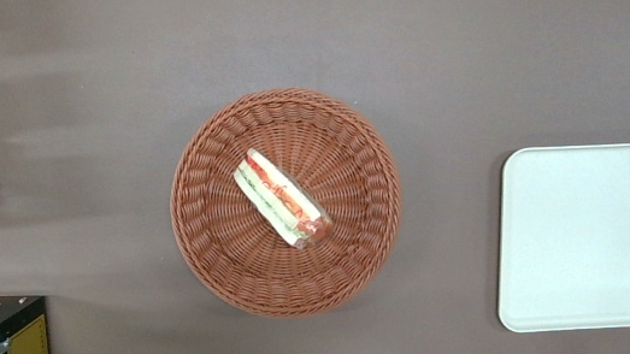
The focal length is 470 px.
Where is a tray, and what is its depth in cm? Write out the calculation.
Location: (581, 245)
Edges: (580, 146), (580, 328)
Apparent size = 328 − 146 = 182 px
True size ≈ 25.3 cm
Distance = focal length × true size ÷ apparent size = 470 × 25.3 ÷ 182 = 65.3 cm
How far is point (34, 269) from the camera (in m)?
0.630
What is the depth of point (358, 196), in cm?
60.2
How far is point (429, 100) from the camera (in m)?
0.606
